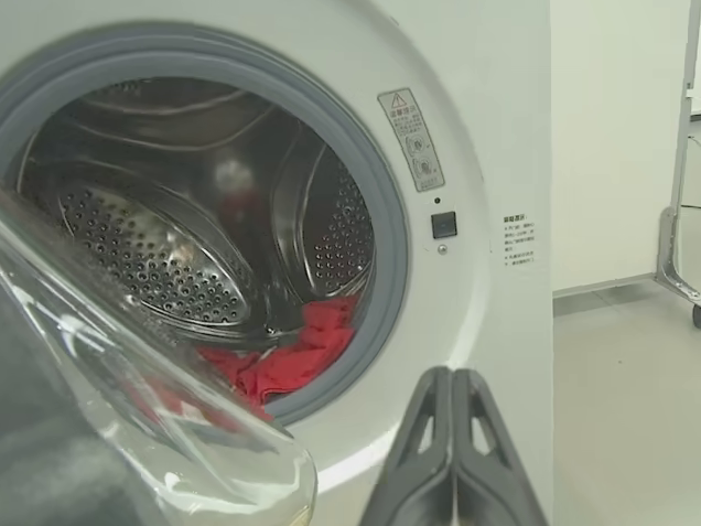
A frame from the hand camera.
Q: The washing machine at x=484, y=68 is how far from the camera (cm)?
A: ~39.0 cm
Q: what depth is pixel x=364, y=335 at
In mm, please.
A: ~465 mm
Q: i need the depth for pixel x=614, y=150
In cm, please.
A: ~103.6 cm
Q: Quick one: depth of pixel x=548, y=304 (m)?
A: ~0.461 m
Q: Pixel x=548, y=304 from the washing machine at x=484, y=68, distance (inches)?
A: ~8.1 in
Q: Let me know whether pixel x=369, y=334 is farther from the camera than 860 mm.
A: no
